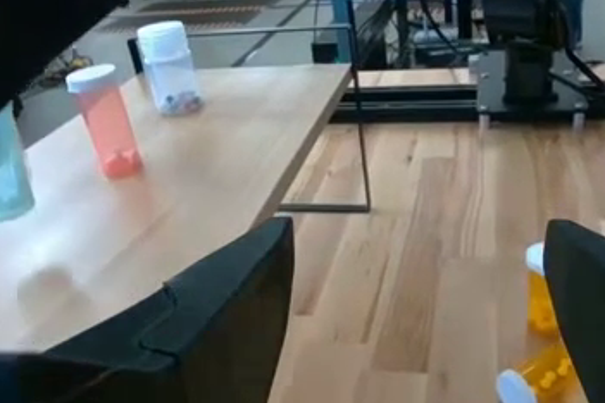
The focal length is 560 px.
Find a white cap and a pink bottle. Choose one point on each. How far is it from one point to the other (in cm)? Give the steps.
White cap: pixel (516, 391), depth ~ 32.5 cm
Pink bottle: pixel (90, 83), depth ~ 31.4 cm
Offset in the image plane ~ 30.2 cm
Depth offset = 32.5 - 31.4 = 1.1 cm
Straight-line distance = sqrt(offset in the image plane**2 + depth offset**2) = sqrt(30.2**2 + 1.1**2) = 30.2 cm
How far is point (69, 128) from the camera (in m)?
0.411
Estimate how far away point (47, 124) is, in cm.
308.4
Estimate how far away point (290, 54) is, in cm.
342.0
